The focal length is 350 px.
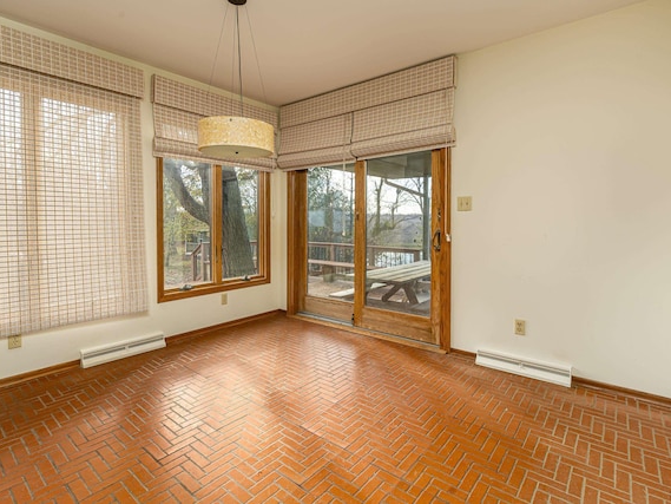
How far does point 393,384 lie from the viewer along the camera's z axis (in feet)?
9.06

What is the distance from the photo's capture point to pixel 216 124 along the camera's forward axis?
82.0 inches

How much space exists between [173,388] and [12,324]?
1364mm

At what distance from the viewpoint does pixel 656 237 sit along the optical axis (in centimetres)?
248

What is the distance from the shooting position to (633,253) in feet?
8.39

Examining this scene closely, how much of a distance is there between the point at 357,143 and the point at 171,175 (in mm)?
2032

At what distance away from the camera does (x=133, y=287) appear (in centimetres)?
337

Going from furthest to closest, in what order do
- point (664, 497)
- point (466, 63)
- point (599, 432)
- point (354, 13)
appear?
point (466, 63) > point (354, 13) > point (599, 432) > point (664, 497)

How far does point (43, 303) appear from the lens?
2.84m

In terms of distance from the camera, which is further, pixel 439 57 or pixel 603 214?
pixel 439 57

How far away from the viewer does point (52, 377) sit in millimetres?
2880

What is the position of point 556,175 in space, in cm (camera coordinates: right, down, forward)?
(177, -61, 283)

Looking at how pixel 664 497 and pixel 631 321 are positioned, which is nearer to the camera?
pixel 664 497

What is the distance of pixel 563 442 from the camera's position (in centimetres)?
202

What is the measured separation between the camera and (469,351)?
3312mm

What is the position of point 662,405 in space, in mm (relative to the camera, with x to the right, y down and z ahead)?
(2263, 1063, 2451)

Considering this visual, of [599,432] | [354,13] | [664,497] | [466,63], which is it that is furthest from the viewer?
[466,63]

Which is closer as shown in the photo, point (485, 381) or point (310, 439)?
point (310, 439)

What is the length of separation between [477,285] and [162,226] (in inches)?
124

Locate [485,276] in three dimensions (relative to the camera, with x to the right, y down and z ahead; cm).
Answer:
(137, 23, 322)

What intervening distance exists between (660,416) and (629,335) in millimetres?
537

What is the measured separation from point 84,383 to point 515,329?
3.60 m

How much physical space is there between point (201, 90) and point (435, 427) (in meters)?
3.88
